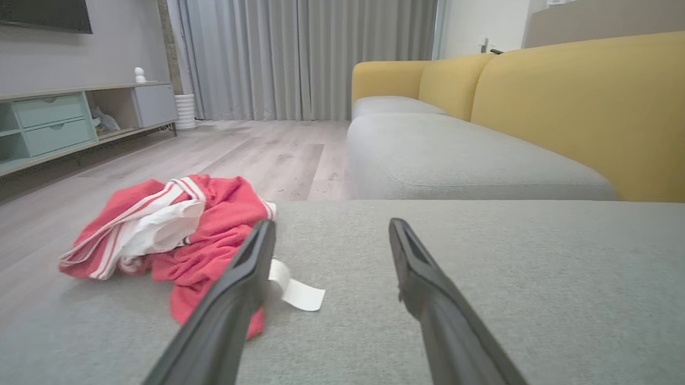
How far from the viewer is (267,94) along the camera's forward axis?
363.0 cm

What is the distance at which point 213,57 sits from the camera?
349.3 centimetres

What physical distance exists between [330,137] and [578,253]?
98.50 inches

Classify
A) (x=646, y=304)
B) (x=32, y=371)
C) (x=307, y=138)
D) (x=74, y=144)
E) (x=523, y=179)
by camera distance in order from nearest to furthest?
(x=32, y=371) < (x=646, y=304) < (x=523, y=179) < (x=74, y=144) < (x=307, y=138)

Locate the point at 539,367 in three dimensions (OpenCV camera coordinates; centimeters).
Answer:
(13.1, 11.7, 18.4)

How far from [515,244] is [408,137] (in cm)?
68.1

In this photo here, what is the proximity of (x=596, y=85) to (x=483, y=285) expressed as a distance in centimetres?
89.2

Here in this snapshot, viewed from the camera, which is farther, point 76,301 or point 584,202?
point 584,202

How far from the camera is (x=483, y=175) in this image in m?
0.663

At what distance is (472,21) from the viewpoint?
2.376m

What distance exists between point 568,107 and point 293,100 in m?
3.183

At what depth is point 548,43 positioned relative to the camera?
147.3 cm

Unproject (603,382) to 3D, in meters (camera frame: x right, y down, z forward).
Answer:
(0.167, 0.121, 0.173)

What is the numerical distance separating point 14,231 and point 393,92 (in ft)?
9.099

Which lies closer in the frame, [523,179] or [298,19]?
[523,179]

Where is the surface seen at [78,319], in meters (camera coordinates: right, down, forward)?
(-0.227, 0.109, 0.222)

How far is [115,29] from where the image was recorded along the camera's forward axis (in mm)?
2357

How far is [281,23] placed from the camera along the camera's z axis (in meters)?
3.369

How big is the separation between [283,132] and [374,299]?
113.63 inches

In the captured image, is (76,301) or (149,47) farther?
(149,47)

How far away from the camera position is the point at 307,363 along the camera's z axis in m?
0.186

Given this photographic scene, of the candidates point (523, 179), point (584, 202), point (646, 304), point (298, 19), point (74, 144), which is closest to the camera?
point (646, 304)

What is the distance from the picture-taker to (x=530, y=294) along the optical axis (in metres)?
0.243
